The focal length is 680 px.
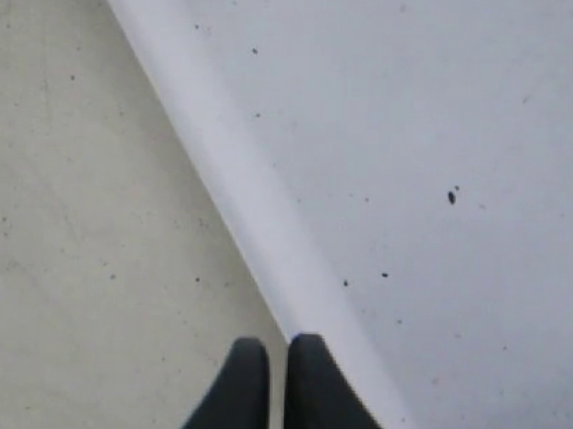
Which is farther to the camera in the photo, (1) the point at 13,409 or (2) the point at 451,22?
(1) the point at 13,409

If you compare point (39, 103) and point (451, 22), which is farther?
point (39, 103)

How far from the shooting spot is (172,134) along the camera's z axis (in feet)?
0.702

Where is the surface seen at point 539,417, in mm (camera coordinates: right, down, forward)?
(66, 53, 182)

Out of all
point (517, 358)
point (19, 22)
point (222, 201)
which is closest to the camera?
point (517, 358)

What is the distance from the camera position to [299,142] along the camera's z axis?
0.203m

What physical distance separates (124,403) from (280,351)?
0.385 feet

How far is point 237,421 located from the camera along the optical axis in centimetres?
8.7

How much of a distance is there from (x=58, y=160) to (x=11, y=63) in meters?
0.039

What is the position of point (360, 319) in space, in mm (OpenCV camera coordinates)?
(21, 30, 195)

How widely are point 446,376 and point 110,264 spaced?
0.107 m

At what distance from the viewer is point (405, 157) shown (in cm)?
19.5

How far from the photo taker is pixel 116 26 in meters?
0.222

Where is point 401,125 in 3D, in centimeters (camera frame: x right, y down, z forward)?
(3.3, -2.6, 19.6)

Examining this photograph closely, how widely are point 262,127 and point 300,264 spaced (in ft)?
0.143

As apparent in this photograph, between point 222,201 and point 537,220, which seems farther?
point 222,201

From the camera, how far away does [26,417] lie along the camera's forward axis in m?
0.217

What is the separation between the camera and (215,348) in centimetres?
20.4

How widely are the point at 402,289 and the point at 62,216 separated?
0.364 ft

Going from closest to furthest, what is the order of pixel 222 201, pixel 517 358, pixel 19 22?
pixel 517 358
pixel 222 201
pixel 19 22

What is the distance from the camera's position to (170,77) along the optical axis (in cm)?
21.4

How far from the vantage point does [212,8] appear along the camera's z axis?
213 millimetres

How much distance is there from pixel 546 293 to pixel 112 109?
14.2cm
